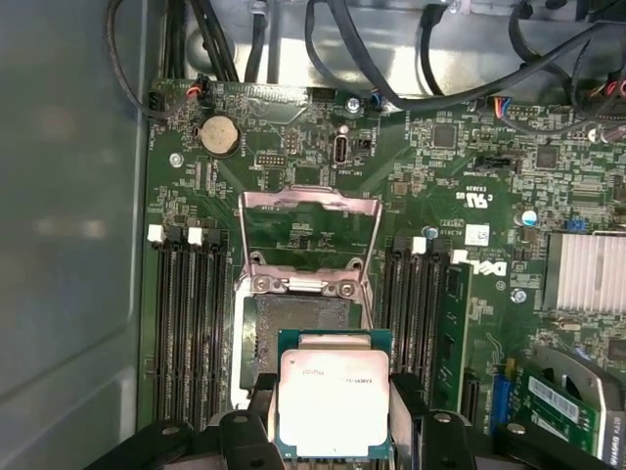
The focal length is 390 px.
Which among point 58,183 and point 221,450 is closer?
point 221,450

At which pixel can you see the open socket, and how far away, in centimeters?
[301,310], 21.4 centimeters

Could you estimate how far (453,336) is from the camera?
19.6cm

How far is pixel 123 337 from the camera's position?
203mm

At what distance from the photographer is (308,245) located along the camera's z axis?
216mm

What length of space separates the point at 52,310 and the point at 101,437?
8.4 centimetres

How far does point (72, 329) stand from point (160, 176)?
92 millimetres

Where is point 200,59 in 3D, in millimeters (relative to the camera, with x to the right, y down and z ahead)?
(-65, -106, 226)

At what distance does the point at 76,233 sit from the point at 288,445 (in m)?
0.120

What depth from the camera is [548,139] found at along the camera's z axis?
21.3 cm

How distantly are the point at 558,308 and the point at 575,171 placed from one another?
7.7 cm

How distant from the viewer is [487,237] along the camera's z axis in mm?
216

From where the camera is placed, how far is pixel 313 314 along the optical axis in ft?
0.704

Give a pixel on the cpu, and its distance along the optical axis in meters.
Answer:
(335, 401), 0.149 meters

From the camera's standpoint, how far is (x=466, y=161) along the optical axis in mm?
214

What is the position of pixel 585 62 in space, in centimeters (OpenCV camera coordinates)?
(15.5, -10.1, 21.7)

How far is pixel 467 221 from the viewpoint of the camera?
21.6 cm

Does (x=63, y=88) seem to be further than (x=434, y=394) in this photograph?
No

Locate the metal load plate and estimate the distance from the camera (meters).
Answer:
(308, 230), 0.215 meters

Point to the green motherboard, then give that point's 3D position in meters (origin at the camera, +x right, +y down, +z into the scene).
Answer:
(440,196), at (0.072, -0.025, 0.215)

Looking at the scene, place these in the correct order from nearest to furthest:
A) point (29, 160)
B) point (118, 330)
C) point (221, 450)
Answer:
point (221, 450)
point (29, 160)
point (118, 330)
